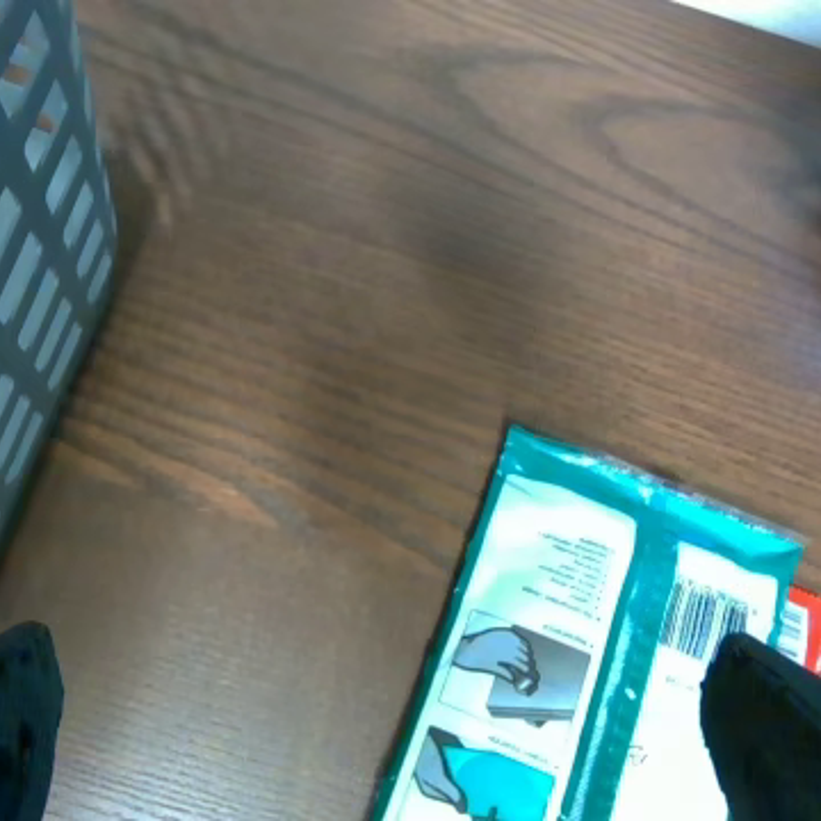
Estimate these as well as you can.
Prompt: You're trying to reach the barcode @ (703, 612). Move left or right?
Response: right

Prompt: Determine if the end effector, advanced 20 cm along its pointing direction, would still be short of the barcode @ (703, 612). Reply YES or NO.
Response: NO

